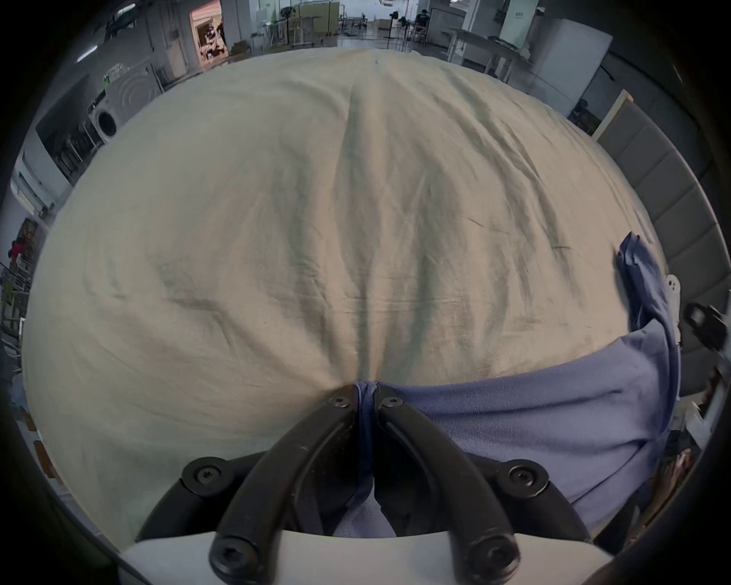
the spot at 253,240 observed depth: 0.12 m
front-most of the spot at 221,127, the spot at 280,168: The spot at 280,168
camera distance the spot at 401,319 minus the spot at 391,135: -0.03 m
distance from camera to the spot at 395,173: 0.13 m
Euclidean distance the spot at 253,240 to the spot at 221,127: 0.17 m
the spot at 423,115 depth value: 0.16 m
